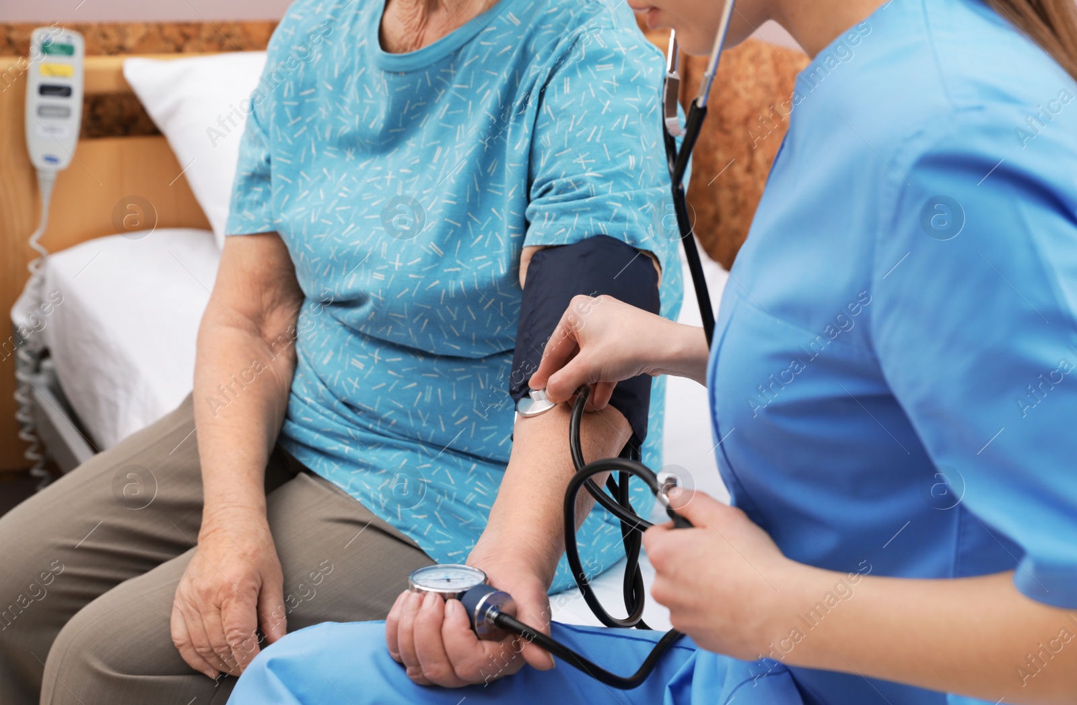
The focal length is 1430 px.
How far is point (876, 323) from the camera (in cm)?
84.9
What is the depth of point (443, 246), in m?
1.191
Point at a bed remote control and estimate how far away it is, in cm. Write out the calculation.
Location: (54, 97)
Edge pixels: (50, 170), (57, 27)
Apparent size = √((57 − 50)² + (170 − 27)²) = 143 px
True size ≈ 17.8 cm
Depth = focal length × true size ÷ apparent size = 1430 × 17.8 ÷ 143 = 178.0 cm
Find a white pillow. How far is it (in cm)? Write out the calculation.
Location: (202, 118)
Edge pixels: (188, 58), (223, 245)
Apparent size = √((223 − 188)² + (245 − 58)²) = 190 px
True size ≈ 24.6 cm
Depth = focal length × true size ÷ apparent size = 1430 × 24.6 ÷ 190 = 185.1 cm
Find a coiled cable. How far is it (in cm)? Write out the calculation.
Location: (32, 344)
Edge pixels: (39, 489), (41, 170)
Apparent size = √((41 − 39)² + (489 − 170)²) = 319 px
True size ≈ 40.8 cm
Depth = focal length × true size ÷ apparent size = 1430 × 40.8 ÷ 319 = 182.9 cm
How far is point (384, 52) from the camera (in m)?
1.249
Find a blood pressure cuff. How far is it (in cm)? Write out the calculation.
Location: (588, 280)
Edge pixels: (577, 243), (629, 441)
Apparent size = √((629 − 577)² + (441 − 243)²) = 205 px
True size ≈ 16.1 cm
Depth = focal length × true size ÷ apparent size = 1430 × 16.1 ÷ 205 = 112.3 cm
